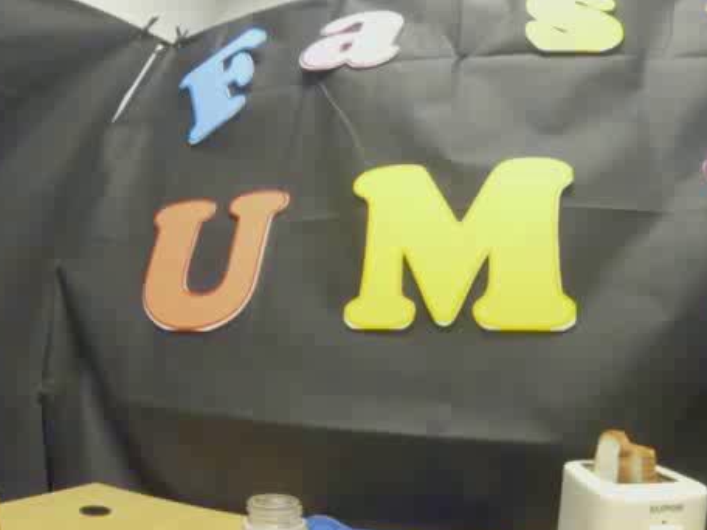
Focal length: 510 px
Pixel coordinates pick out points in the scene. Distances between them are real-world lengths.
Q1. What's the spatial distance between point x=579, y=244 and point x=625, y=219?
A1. Straight-line distance, point x=579, y=244 to point x=625, y=219: 8.6 cm.

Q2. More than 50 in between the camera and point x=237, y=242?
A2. No.

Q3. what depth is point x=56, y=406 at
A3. Point x=56, y=406 appears at a camera distance of 100.2 cm.

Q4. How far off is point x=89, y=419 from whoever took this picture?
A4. The depth of point x=89, y=419 is 96.9 cm.

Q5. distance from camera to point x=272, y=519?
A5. Point x=272, y=519 sits 21.2 cm from the camera.

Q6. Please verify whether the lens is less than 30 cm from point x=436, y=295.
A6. No.

